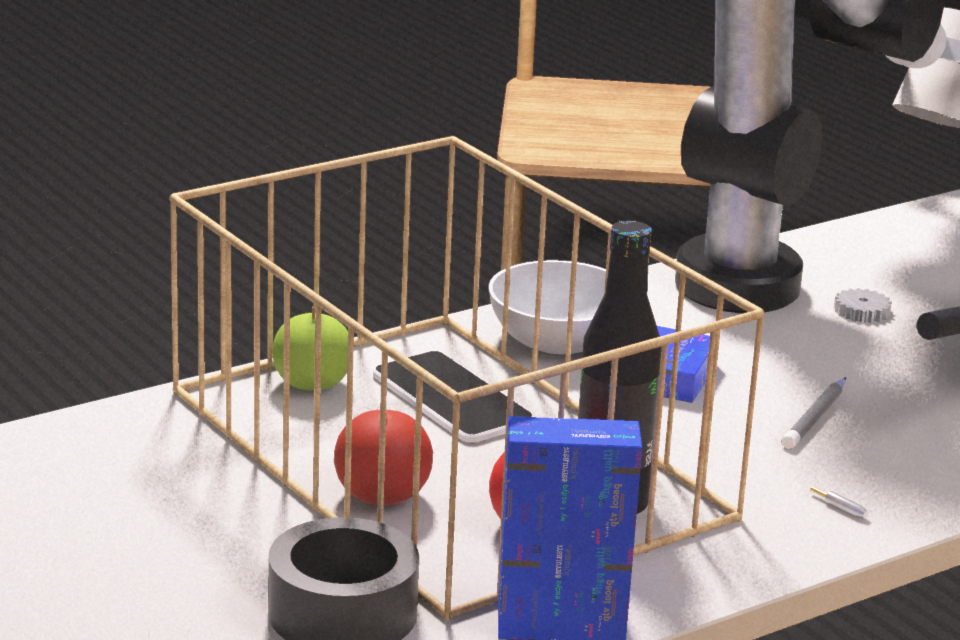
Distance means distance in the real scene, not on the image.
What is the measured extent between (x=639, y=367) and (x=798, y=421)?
0.797 feet

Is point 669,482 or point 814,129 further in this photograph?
point 814,129

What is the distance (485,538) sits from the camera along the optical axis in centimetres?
176.1

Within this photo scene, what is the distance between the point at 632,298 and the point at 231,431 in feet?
1.195

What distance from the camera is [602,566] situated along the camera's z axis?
5.283 feet

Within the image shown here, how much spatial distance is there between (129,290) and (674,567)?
2.721 m

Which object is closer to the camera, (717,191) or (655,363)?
(655,363)

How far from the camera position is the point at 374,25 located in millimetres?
5807

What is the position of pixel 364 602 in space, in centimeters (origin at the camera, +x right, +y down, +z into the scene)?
(-7.9, 19.4, 159.5)

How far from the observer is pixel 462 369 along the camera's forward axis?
2000mm

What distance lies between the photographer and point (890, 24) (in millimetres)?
2178

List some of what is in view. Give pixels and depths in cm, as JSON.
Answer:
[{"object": "bowl", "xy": [550, 303], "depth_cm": 211.4}, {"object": "plug", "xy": [842, 503], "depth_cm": 181.8}]

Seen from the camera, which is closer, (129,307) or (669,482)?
(669,482)

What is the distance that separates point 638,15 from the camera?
5.975 meters

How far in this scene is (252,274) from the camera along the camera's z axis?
173.79 inches

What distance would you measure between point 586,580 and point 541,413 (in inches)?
13.84

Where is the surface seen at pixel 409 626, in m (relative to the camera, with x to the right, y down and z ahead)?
(-0.050, 0.216, 1.636)

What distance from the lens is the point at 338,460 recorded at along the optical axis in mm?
1778
